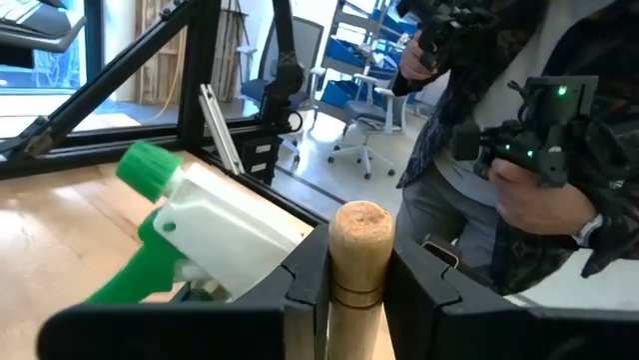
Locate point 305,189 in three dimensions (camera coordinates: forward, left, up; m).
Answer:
(2.468, 0.133, -0.047)

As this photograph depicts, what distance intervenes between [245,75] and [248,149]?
2.664 m

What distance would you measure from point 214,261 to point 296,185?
2395mm

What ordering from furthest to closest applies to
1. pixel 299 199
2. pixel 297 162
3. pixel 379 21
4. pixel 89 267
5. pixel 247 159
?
1. pixel 379 21
2. pixel 297 162
3. pixel 299 199
4. pixel 247 159
5. pixel 89 267

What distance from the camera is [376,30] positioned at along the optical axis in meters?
3.537

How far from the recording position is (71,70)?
2822mm

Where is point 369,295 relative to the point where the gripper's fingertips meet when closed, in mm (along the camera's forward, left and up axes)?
(-22, -3, -11)

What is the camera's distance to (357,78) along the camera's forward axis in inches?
136.01

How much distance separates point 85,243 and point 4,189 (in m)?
0.127

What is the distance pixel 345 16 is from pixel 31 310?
379.0cm

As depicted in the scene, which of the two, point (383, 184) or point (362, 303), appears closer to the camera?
point (362, 303)

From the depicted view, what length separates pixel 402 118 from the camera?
296.6cm

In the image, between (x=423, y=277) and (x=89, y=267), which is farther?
(x=89, y=267)

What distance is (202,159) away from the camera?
53.9 centimetres

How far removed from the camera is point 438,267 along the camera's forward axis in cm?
7.5

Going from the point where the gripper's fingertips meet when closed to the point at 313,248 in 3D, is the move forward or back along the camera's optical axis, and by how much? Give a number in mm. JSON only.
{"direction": "back", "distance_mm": 25}

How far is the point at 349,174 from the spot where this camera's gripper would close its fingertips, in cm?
292.7

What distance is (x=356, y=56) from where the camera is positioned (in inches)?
138.29

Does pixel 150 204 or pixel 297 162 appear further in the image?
pixel 297 162

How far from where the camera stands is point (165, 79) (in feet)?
10.190

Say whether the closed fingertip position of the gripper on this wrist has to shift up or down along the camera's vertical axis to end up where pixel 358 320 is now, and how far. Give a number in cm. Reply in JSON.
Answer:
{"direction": "down", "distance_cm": 2.0}

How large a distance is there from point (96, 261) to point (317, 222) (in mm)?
255

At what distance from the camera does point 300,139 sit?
351.4 cm

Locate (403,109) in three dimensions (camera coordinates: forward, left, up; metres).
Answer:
(2.989, -0.754, 0.682)

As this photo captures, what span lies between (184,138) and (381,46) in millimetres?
3403

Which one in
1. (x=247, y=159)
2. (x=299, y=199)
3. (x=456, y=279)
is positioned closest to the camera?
(x=456, y=279)

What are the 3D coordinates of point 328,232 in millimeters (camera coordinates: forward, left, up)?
(90, -2, -14)
